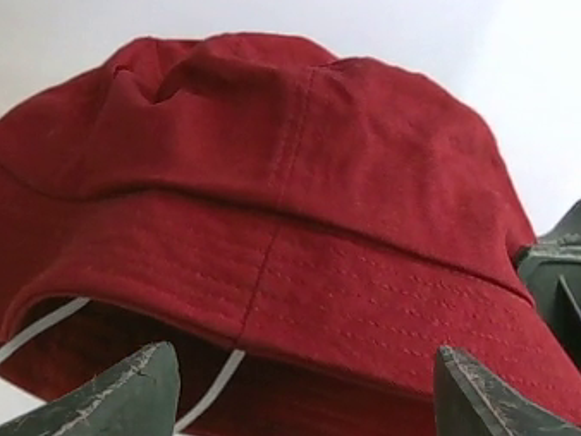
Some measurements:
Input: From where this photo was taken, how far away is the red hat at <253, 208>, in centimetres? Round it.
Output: 20 cm
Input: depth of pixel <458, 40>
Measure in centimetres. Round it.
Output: 58 cm
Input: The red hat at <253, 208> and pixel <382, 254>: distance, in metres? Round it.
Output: 0.04 m
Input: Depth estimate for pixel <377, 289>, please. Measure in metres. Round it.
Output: 0.19 m
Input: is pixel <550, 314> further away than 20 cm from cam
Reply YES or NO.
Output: YES
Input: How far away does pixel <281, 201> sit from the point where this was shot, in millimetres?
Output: 197 mm
